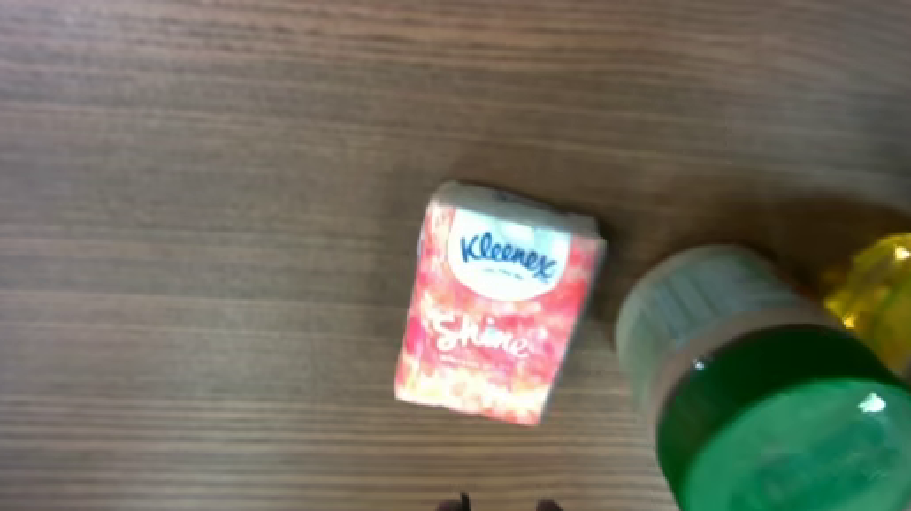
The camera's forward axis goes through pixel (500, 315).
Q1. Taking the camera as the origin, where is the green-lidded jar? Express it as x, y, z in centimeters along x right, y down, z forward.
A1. (7.1, 3.0, 13.9)

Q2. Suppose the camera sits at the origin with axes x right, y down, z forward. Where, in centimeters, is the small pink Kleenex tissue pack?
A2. (0.1, -0.3, 18.1)

